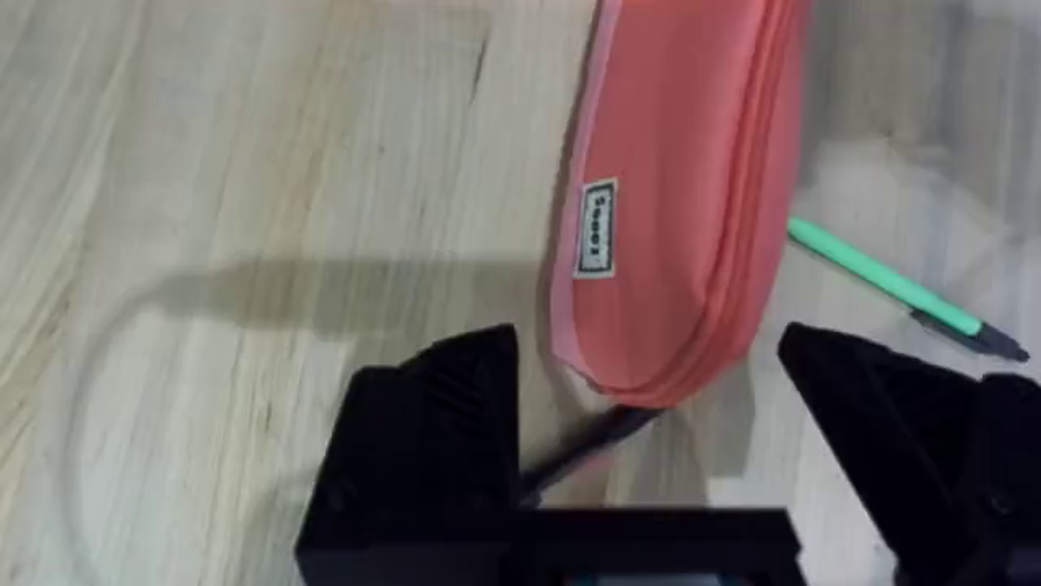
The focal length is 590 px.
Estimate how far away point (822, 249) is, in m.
0.284
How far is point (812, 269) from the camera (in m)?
0.289
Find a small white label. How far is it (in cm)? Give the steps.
Pixel: (594, 267)
Opposite edges: (594, 278), (597, 183)
Span in pixels = √((597 - 594)² + (278 - 183)²) = 95 px
Actual span ≈ 3.7 cm
Depth = focal length · actual span / span in pixels = 590 · 3.7 / 95 = 23.0 cm
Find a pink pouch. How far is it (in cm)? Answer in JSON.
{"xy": [685, 153], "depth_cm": 19.5}
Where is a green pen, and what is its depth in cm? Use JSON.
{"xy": [937, 314], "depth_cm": 29.0}
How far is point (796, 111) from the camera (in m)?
0.204
